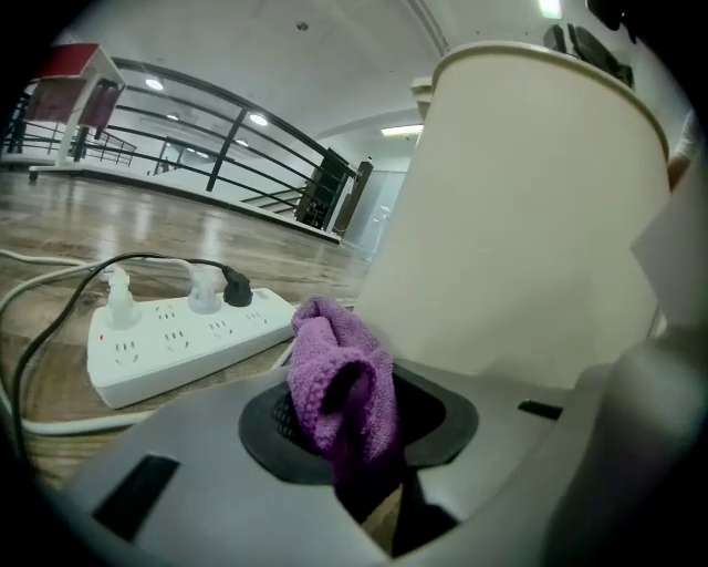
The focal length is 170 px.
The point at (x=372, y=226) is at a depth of 412 cm.
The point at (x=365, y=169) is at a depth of 208 cm.
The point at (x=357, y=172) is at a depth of 211 cm.
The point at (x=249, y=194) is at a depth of 233 cm.
